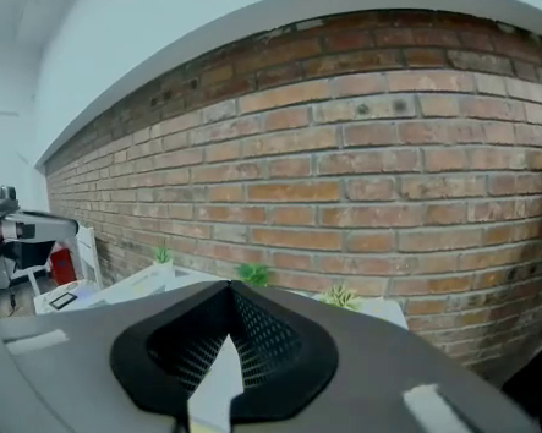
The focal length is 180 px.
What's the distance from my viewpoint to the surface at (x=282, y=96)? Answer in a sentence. From the lens, the surface at (x=282, y=96) is about 15.5 in away.
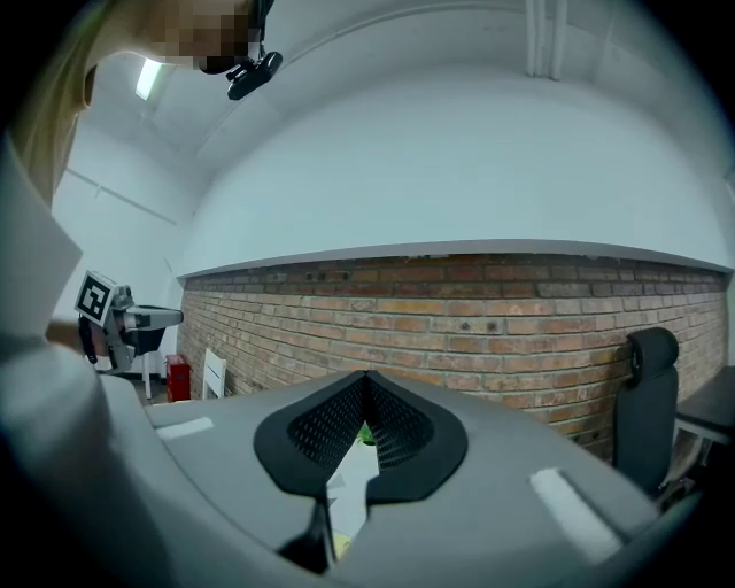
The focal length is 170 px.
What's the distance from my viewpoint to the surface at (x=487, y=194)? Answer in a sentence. From the lens, the surface at (x=487, y=194) is about 16.6 in away.
